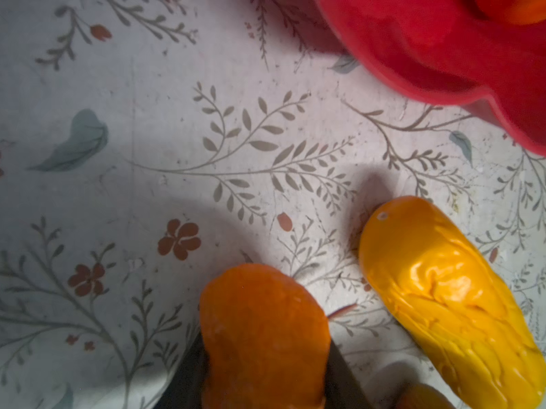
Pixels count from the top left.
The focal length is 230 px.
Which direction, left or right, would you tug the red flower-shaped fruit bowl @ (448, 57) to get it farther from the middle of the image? right
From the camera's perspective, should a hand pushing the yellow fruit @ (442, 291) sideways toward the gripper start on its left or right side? right
